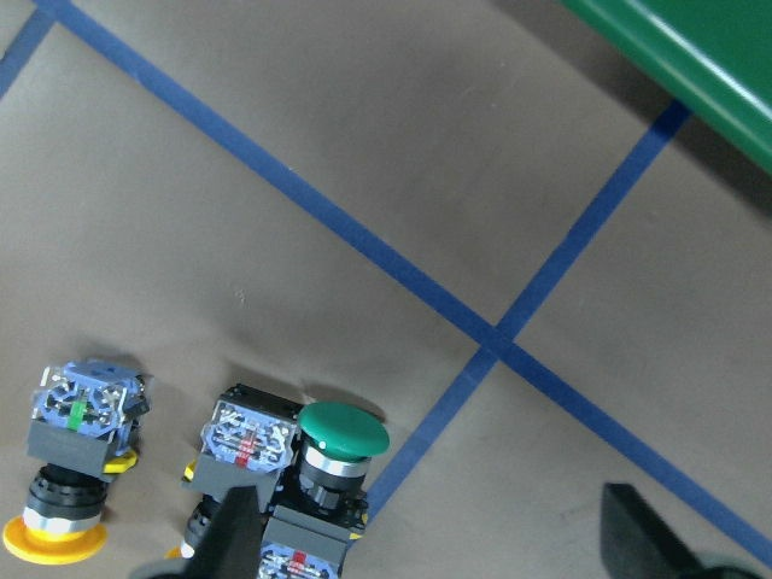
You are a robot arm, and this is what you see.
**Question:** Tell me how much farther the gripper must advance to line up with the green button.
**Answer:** ~52 mm

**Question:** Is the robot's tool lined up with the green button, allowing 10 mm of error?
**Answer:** no

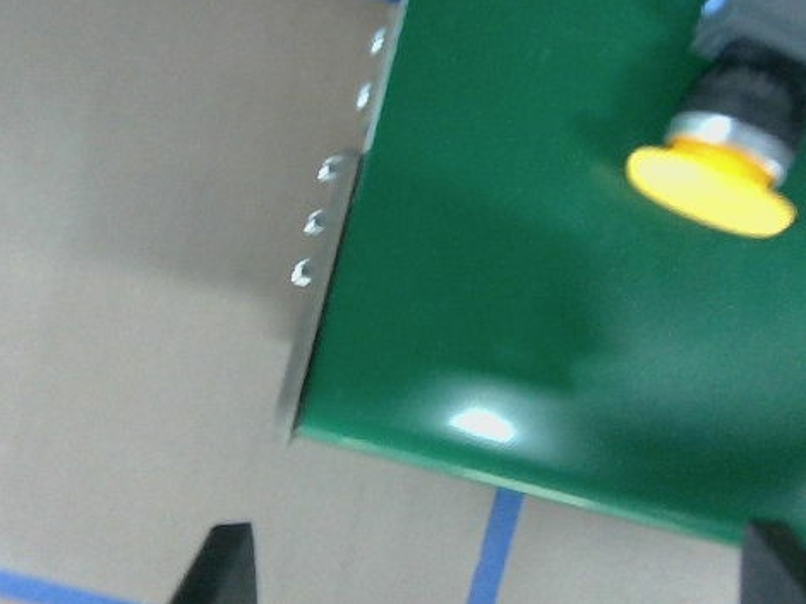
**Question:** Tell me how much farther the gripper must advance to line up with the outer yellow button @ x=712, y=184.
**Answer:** ~51 mm

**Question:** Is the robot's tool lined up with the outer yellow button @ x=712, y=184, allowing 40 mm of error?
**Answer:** no

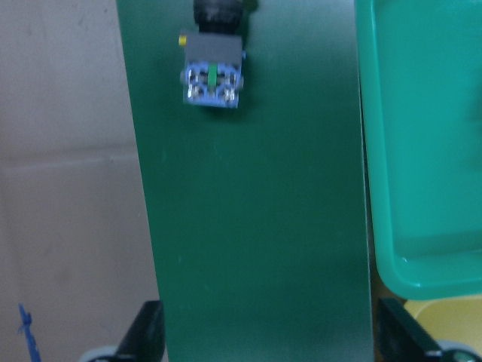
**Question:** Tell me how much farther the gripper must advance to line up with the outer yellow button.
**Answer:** ~61 mm

